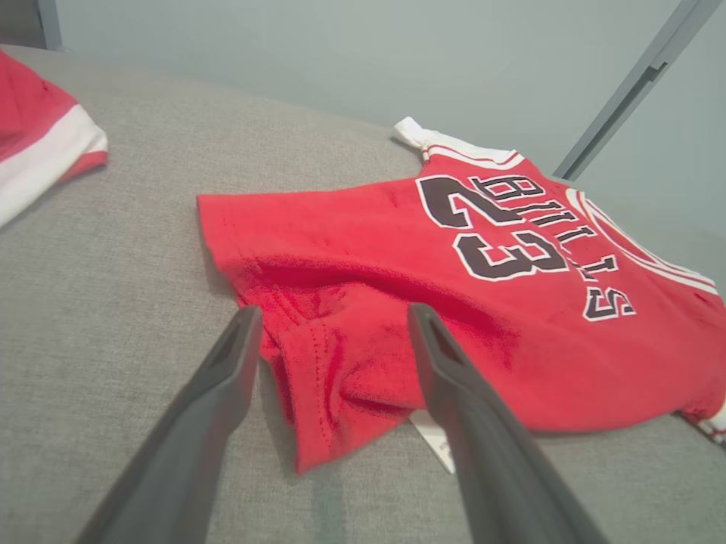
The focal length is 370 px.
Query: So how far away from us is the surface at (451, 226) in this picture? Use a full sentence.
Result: The distance from the camera to the surface at (451, 226) is 248 millimeters.
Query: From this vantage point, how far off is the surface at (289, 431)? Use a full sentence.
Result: Measured from the camera, the surface at (289, 431) is 153 millimeters away.
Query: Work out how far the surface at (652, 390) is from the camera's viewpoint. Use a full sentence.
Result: In camera coordinates, the surface at (652, 390) has a depth of 213 millimeters.
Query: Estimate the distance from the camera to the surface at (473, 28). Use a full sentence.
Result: The image puts the surface at (473, 28) at a depth of 632 millimeters.
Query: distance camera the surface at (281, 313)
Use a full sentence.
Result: In this image, the depth of the surface at (281, 313) is roughly 179 millimeters.
